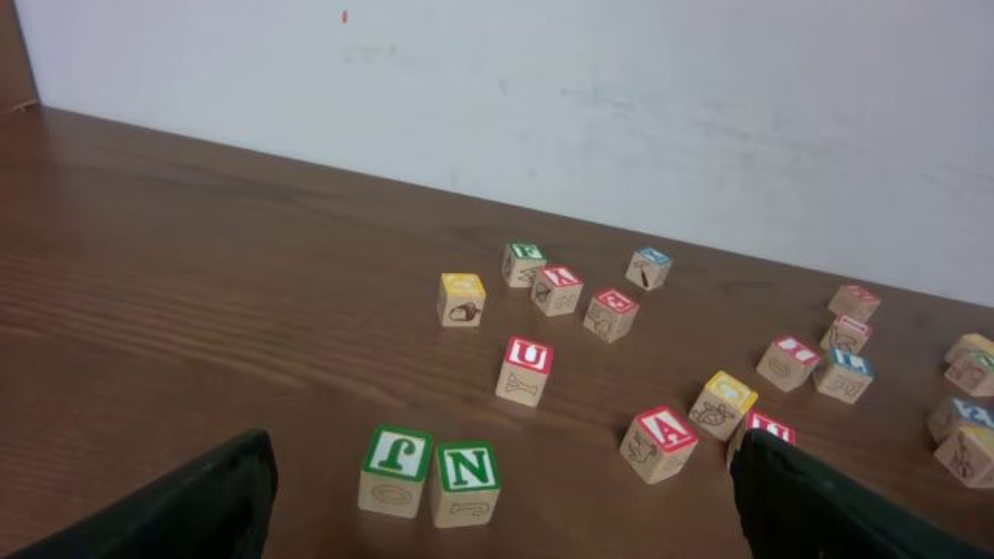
[request] Turn this photo 90° to the right: does the block seen at (398, 457) end up above or below the cube seen at (660, 440)?
[reply] Above.
[request] If someone pokes the left side of the block seen at (398, 457) from the camera's perspective, does it slide farther or closer with respect to the cube seen at (660, 440)?
[reply] Closer.
